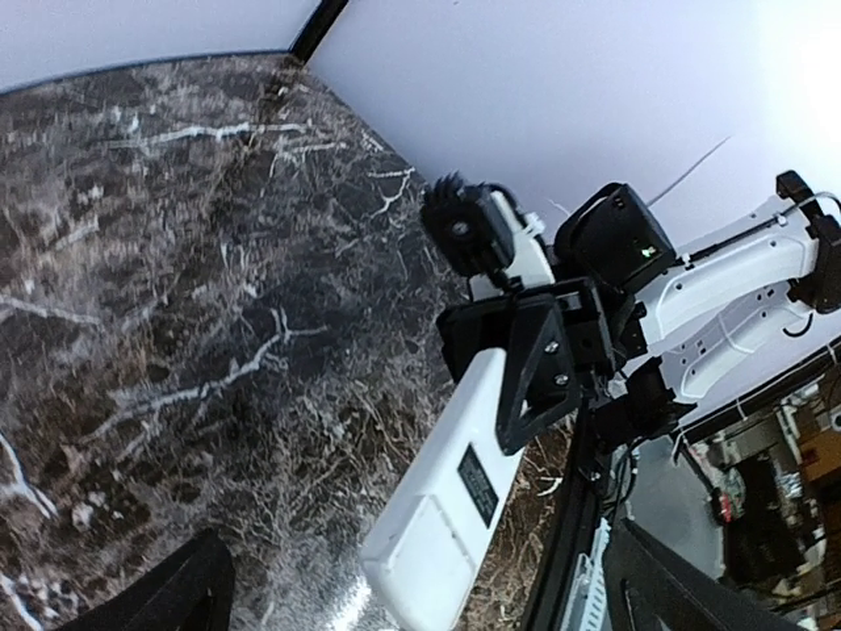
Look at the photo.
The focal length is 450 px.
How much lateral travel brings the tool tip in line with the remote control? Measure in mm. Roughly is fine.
right: 11 mm
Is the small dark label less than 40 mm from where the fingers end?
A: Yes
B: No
B: No
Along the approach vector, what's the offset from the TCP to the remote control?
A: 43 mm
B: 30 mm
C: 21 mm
A: 43 mm
